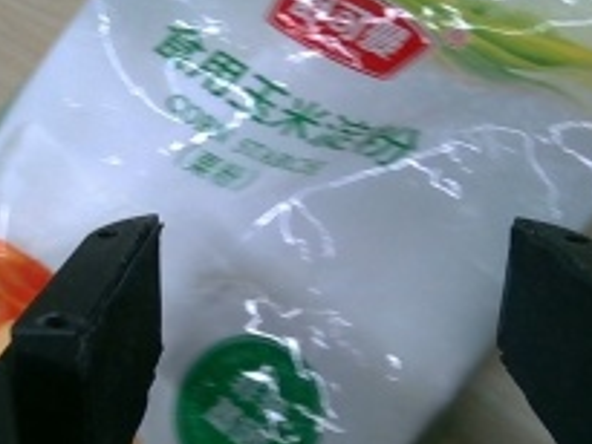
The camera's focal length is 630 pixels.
Q: Guess how far the pouch @ x=339, y=226 is from the lens. Use inches.
A: 4.7 in
Q: Along the viewing direction, how far away is point x=532, y=24 (inches)?
A: 5.3 in
Q: Find the depth of point x=477, y=358. Use inches.
A: 4.2 in
